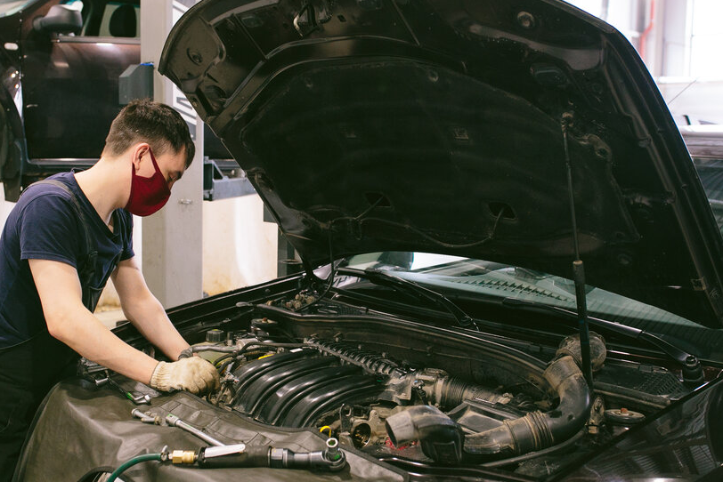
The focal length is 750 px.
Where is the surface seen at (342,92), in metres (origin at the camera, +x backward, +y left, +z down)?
(-2.06, 0.05, -0.41)

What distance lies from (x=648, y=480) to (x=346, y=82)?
123cm

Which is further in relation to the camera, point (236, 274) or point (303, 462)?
point (236, 274)

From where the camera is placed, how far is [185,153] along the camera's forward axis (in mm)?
2084

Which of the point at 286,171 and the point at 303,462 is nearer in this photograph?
the point at 303,462

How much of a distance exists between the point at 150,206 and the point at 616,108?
126cm

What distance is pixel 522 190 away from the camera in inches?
80.1

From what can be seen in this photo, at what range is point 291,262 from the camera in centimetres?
290

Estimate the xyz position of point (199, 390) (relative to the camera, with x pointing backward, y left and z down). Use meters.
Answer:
(-1.85, 0.41, 0.38)

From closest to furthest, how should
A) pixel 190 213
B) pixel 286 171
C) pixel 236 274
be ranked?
pixel 286 171
pixel 190 213
pixel 236 274

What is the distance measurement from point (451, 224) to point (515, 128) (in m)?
0.50

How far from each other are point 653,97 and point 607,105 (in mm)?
94

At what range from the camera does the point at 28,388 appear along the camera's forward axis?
1943 mm

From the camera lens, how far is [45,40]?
4677 mm

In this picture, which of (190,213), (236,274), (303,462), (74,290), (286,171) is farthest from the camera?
(236,274)

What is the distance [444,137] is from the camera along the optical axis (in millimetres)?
2044

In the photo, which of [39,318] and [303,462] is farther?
[39,318]

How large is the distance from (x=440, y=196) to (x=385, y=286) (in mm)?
495

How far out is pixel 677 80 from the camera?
10.4 m

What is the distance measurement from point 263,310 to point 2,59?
3.01m

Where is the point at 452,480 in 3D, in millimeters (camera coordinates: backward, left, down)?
(-1435, -175, 462)

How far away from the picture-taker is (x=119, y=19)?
539 cm

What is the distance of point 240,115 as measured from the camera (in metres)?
2.22
